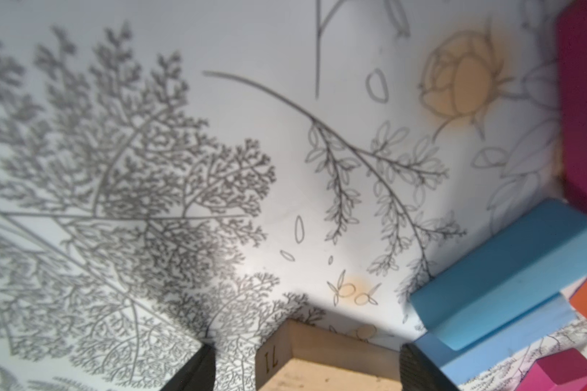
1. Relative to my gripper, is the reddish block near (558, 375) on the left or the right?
right
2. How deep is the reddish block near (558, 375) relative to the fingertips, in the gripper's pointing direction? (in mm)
32 mm
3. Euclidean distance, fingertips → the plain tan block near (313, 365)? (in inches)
0.4 in
